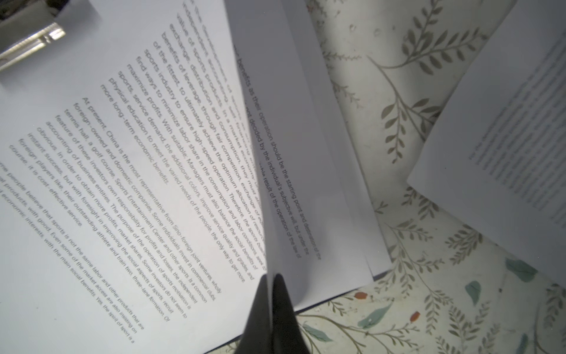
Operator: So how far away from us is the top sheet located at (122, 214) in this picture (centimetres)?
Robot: 12.5 centimetres.
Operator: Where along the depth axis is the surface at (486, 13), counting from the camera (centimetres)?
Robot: Looks like 11.0 centimetres.
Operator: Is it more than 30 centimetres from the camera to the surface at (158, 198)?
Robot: no
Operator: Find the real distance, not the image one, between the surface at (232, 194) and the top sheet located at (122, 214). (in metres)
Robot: Best guess: 0.070 metres.
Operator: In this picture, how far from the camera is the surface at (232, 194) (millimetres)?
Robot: 125 millimetres or so.
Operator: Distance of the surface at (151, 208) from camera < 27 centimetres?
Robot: yes
